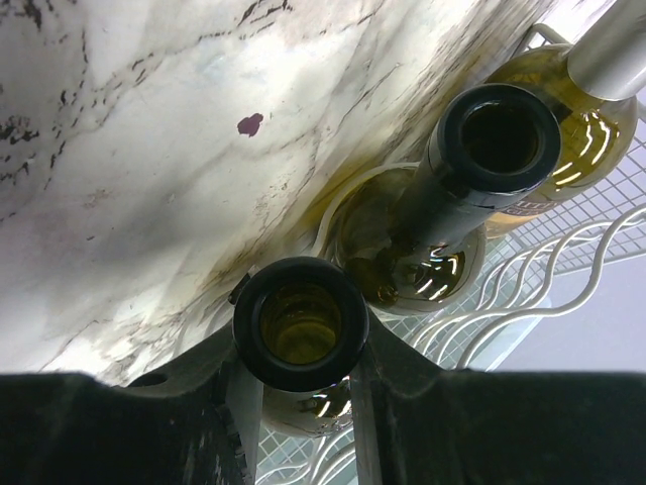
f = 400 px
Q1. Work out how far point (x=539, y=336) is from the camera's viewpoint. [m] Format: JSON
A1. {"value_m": 0.649}

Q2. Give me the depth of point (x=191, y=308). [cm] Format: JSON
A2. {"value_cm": 20.4}

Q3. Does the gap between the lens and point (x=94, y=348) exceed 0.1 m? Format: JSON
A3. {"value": true}

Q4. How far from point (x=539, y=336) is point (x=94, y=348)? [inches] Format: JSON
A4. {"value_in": 26.5}

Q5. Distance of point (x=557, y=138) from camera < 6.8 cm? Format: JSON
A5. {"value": false}

